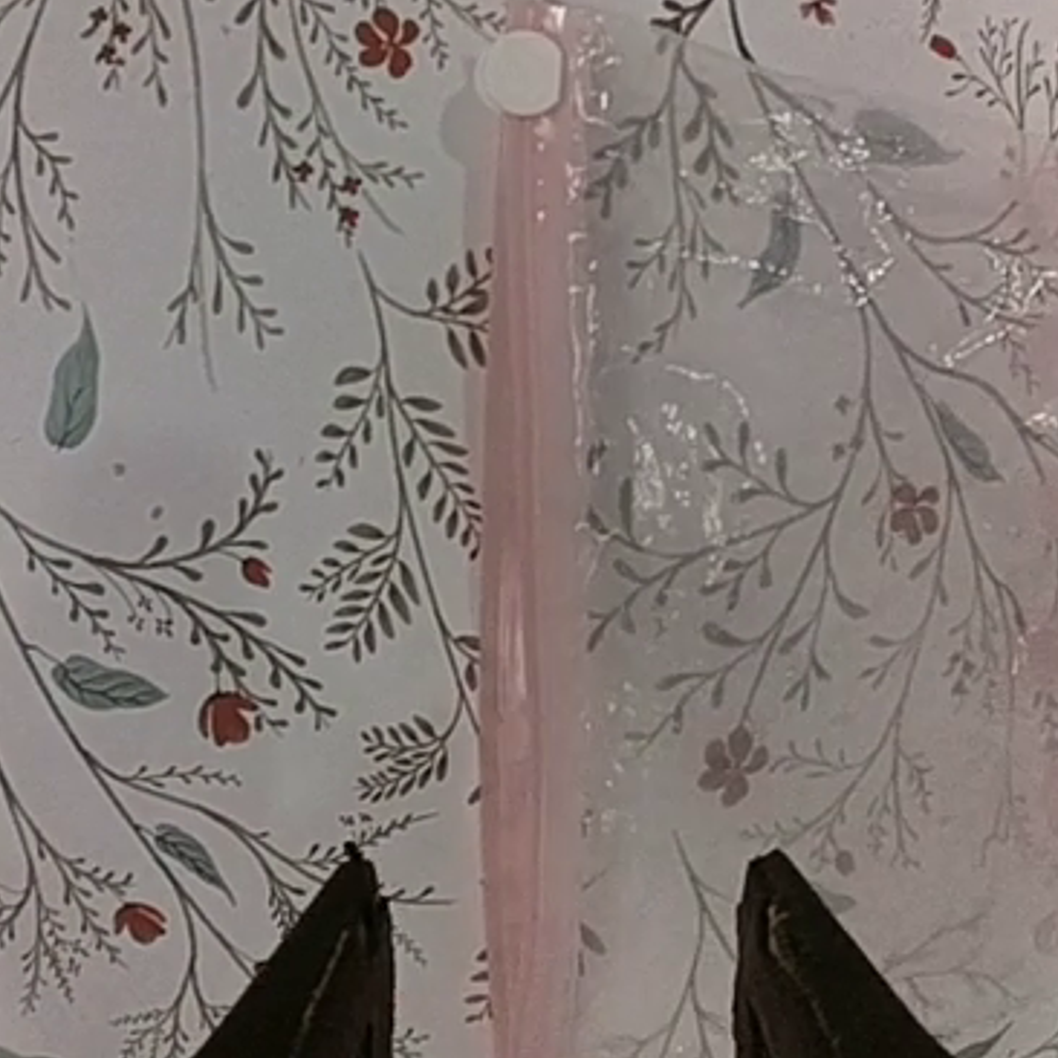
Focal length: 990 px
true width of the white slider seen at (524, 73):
1.7 cm
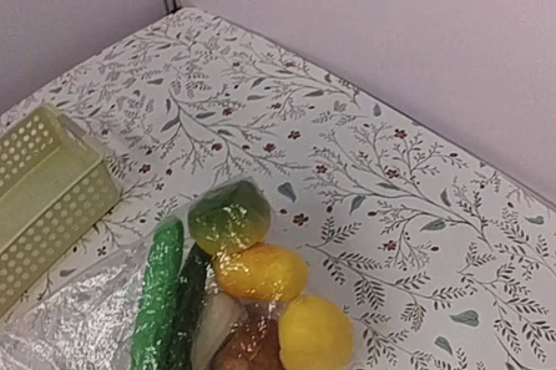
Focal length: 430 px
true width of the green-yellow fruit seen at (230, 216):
7.6 cm
